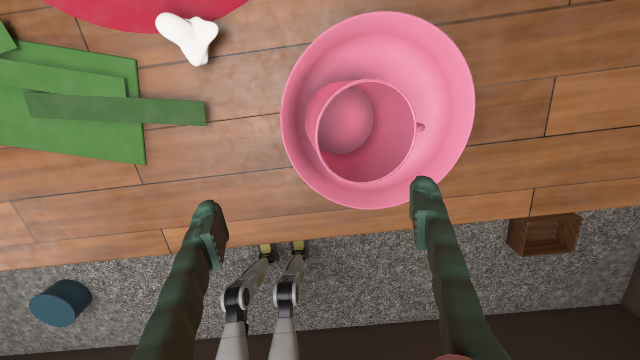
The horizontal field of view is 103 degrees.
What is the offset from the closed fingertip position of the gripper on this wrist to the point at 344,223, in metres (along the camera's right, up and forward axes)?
(0.063, -0.087, 0.451)

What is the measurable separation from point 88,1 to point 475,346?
709 mm

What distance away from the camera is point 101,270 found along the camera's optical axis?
1.61 meters

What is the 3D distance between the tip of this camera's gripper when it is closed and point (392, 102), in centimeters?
29.4

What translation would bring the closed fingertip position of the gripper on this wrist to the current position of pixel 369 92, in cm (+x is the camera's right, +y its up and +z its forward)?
(9.3, 17.9, 28.8)

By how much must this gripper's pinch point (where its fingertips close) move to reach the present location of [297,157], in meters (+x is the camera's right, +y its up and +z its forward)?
(-0.040, 0.063, 0.315)

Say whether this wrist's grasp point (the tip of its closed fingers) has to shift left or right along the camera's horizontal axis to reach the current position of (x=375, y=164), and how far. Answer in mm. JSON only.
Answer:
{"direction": "right", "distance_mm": 98}

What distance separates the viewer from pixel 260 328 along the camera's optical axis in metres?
1.78

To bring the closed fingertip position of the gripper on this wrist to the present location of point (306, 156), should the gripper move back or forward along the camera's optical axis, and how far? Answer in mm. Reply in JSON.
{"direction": "forward", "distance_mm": 341}

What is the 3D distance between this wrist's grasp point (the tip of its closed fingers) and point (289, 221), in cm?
46.3

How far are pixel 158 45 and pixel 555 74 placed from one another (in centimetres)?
77.5

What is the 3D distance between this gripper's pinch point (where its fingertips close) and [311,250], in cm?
142.9

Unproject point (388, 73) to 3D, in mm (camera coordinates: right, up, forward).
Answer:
(132, 205, 491)

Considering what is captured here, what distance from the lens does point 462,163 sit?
0.57 meters

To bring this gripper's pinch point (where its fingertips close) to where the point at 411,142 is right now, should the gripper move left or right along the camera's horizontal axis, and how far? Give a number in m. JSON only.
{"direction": "right", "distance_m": 0.139}

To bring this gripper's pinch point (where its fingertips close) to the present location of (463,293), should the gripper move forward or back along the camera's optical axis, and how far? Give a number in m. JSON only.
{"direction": "back", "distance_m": 0.092}

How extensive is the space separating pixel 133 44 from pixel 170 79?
8.5 centimetres

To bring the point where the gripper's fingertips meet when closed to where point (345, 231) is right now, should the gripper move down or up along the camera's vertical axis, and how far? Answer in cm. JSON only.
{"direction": "down", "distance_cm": 10.9}

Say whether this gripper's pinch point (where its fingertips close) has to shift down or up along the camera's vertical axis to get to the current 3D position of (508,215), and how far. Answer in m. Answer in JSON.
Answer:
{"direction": "down", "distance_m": 0.066}

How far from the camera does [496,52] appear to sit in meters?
0.49
